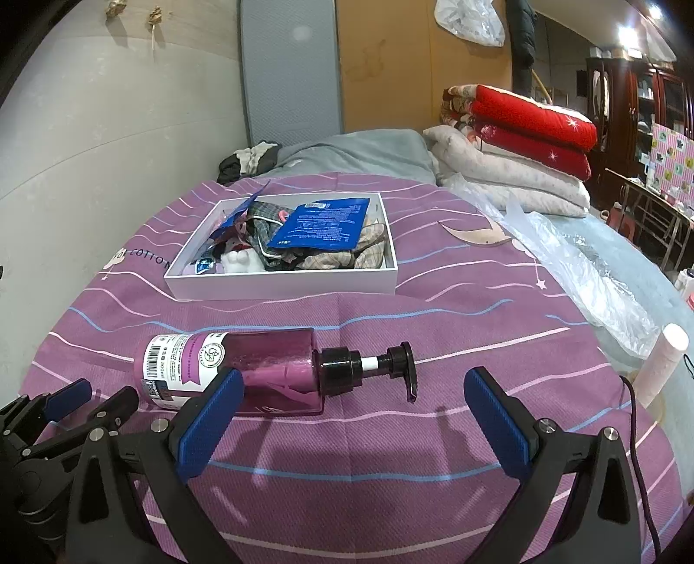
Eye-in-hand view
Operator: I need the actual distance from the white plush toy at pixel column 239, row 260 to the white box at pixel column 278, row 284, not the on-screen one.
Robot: Roughly 5.8 cm in a straight line.
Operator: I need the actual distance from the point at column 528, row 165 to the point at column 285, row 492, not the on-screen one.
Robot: Roughly 89.5 cm in a straight line.
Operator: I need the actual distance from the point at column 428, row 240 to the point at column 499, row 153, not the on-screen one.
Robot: Roughly 54.1 cm in a straight line.
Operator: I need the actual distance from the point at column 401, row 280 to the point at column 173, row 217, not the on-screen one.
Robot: Roughly 41.8 cm in a straight line.
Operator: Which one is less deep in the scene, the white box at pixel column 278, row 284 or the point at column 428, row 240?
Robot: Pretty sure it's the white box at pixel column 278, row 284.
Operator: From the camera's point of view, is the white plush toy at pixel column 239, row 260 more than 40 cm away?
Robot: no
